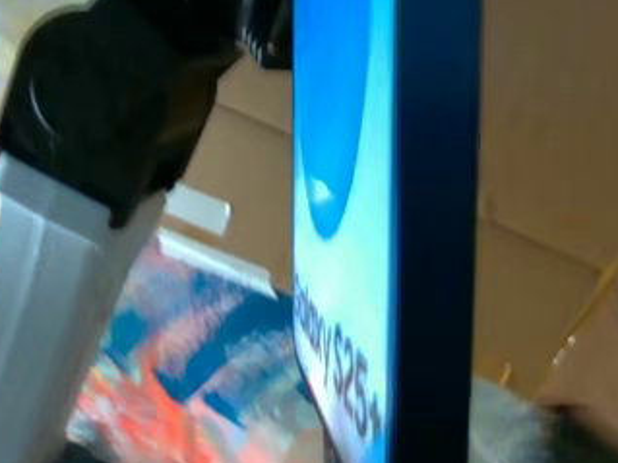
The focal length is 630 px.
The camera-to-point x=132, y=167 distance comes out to 9 inches.
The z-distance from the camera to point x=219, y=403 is 40 inches.
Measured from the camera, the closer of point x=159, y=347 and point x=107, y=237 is point x=107, y=237.
